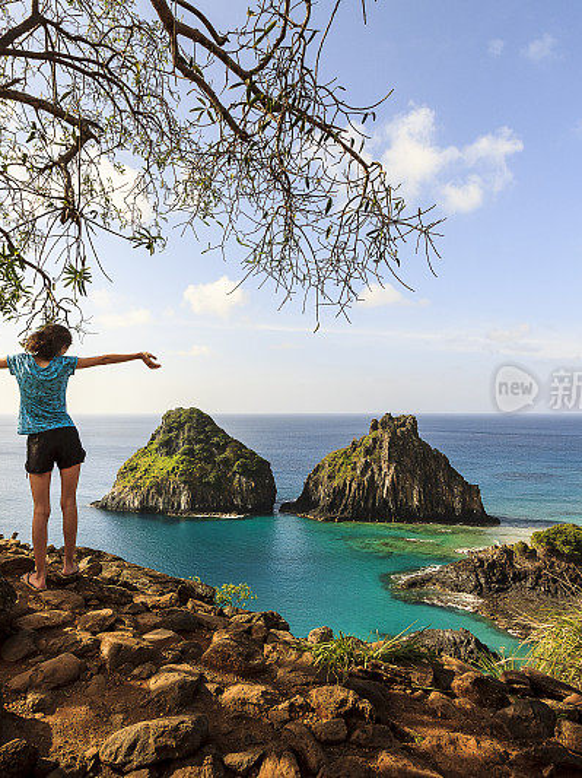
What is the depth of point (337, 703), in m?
2.543
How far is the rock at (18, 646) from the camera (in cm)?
304.3
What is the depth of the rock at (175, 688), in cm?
262.3
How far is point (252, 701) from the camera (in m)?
2.623
